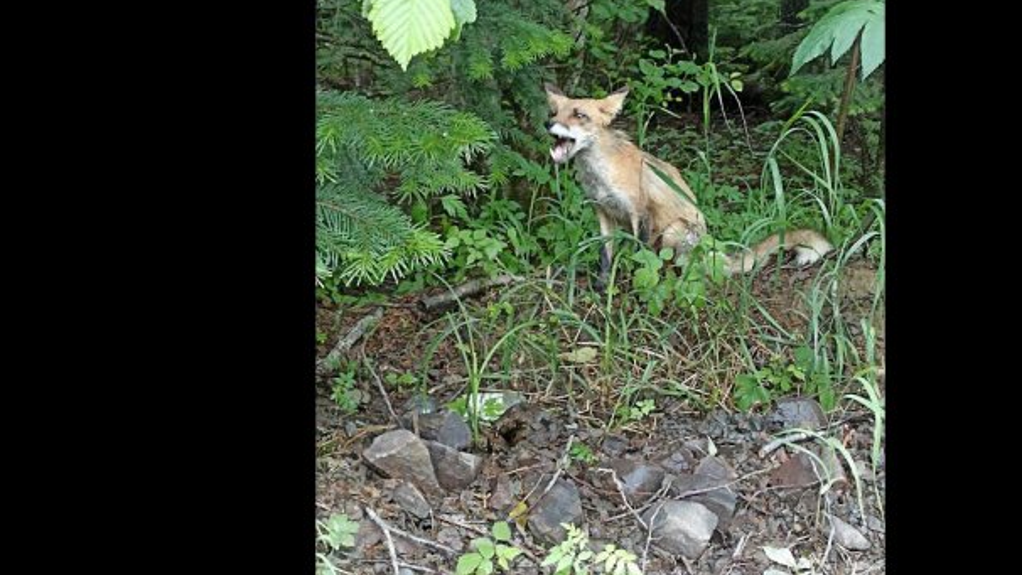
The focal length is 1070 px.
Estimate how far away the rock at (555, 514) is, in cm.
223.0
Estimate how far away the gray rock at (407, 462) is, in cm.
231.4
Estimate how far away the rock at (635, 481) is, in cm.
235.9
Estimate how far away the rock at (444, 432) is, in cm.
247.5
